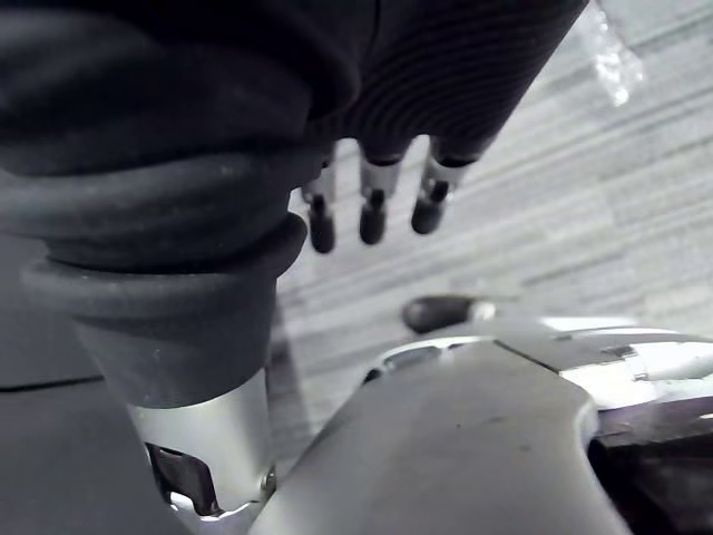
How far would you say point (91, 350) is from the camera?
0.064m

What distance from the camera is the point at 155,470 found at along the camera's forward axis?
0.083 m

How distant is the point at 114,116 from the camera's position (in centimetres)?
4.1

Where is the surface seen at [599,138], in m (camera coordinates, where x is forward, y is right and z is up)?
(0.502, 0.381, 0.210)

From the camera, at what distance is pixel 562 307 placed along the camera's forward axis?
0.496 metres

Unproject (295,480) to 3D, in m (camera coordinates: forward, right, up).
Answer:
(0.089, -0.013, -0.053)

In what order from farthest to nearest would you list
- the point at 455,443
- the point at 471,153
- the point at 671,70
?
1. the point at 671,70
2. the point at 471,153
3. the point at 455,443

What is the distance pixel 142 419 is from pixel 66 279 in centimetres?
3.8

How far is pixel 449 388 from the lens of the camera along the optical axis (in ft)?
0.355

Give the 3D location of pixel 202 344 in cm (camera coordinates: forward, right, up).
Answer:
(6.7, -2.9, -1.3)

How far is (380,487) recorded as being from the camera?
8.0 cm

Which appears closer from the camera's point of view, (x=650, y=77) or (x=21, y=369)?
(x=21, y=369)

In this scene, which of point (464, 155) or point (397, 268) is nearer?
point (464, 155)

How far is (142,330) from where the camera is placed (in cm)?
6.0

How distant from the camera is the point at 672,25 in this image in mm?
484

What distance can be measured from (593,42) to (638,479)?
2.245 feet

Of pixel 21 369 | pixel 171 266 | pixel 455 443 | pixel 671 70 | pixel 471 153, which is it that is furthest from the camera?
pixel 671 70

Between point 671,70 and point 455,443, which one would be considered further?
point 671,70

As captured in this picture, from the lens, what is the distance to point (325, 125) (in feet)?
0.240

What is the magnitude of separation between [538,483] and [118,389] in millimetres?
85

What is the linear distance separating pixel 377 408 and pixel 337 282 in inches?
19.57

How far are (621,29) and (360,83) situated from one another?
0.705 metres

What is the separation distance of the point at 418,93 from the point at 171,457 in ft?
0.345
